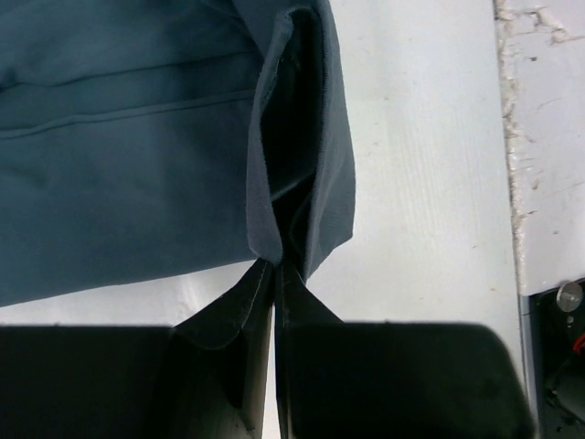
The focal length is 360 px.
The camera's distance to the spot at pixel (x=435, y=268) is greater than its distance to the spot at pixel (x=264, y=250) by 17.3cm.
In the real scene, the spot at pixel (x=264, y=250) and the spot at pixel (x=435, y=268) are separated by 22.3cm, point to point.
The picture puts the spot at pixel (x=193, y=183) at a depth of 24.3cm.
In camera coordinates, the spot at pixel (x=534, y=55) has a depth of 30.1cm.
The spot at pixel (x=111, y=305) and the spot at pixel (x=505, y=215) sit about 33.5cm from each other.
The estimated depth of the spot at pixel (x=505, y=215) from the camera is 31.9cm.
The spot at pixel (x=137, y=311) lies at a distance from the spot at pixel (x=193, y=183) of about 10.3cm.
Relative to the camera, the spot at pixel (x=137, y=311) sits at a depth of 26.0cm.
